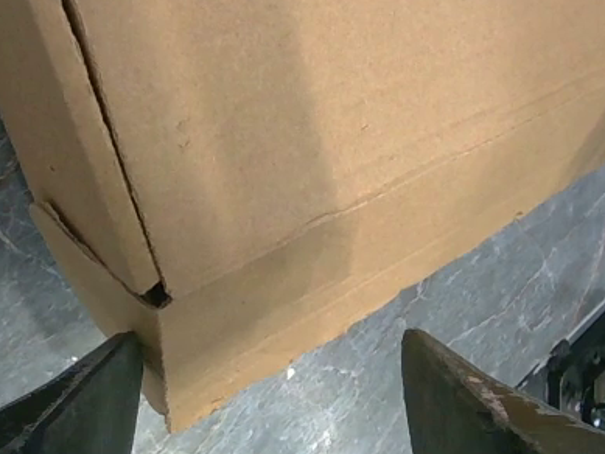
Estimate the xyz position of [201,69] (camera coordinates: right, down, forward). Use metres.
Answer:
(-0.019, -0.029, 0.114)

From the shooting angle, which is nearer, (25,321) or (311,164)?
(311,164)

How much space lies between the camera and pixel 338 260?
155 millimetres

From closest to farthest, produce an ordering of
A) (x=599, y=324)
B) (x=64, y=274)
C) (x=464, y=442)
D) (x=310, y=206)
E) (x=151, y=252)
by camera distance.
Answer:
(x=464, y=442)
(x=151, y=252)
(x=310, y=206)
(x=64, y=274)
(x=599, y=324)

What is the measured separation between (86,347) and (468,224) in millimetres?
127

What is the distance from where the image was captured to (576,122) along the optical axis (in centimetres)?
20.7

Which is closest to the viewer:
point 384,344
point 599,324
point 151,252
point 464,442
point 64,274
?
point 464,442

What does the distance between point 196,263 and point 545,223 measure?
296mm

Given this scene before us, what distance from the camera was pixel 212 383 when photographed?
0.497 ft

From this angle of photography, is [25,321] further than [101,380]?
Yes

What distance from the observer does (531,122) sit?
18.4 cm

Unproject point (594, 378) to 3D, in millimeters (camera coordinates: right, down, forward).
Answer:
(214, 111, 446)

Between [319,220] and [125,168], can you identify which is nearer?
[125,168]

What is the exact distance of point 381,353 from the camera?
11.26 inches

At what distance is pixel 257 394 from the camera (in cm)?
23.7

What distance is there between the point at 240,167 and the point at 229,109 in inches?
0.46

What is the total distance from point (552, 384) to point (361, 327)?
0.21 metres

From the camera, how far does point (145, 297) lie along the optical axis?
0.12 m

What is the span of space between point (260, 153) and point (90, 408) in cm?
6.0

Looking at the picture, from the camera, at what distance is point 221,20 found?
4.51 inches

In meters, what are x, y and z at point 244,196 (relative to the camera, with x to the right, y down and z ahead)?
(-0.012, -0.006, 0.127)

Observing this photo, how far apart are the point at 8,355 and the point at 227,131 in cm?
10.0

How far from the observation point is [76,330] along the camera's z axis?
0.591 ft
